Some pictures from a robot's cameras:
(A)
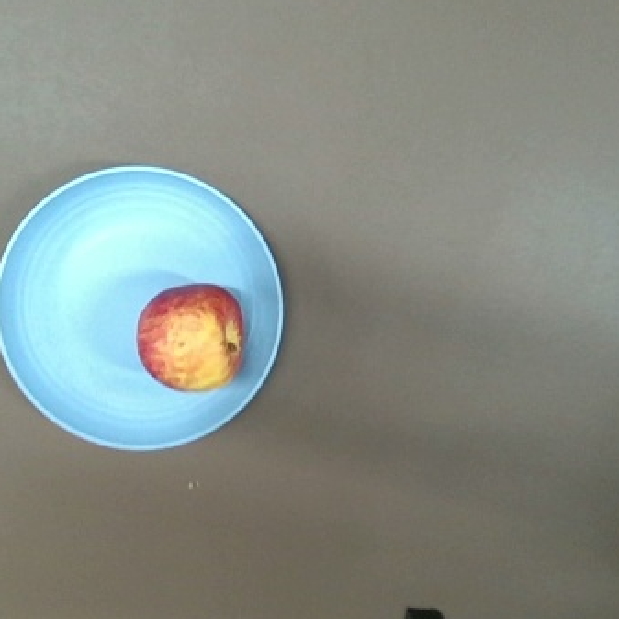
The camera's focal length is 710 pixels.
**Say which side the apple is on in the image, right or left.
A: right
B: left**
B

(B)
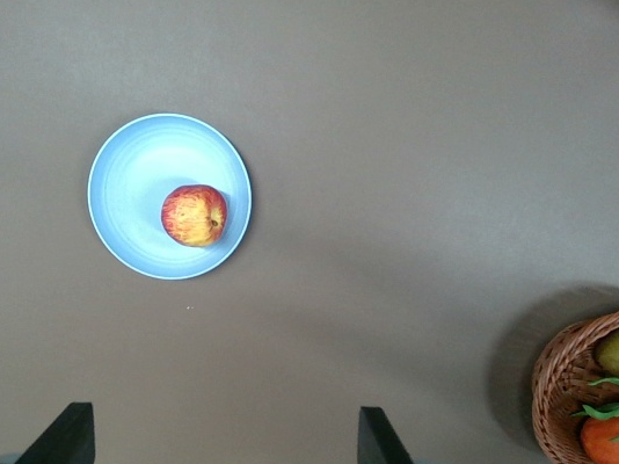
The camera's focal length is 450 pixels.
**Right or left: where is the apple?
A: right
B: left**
B

